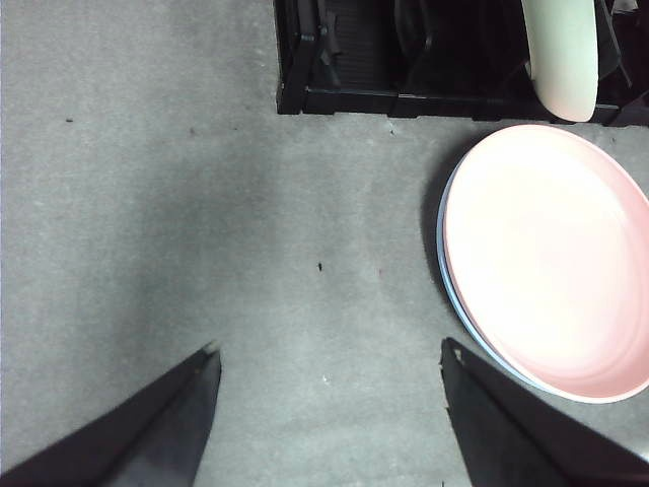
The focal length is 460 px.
Q1. With depth held fixed, what translation aligns the gripper with the black dish rack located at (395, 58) in inches?
A1. Right: 1.9 in / up: 3.2 in

Q2. What is the forward (approach-axis) distance from the jaw tips to the black dish rack in inches?
A2. 11.3 in

Q3. lateral offset of the pink plate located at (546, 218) from the gripper fingers in inches?
A3. Right: 6.6 in

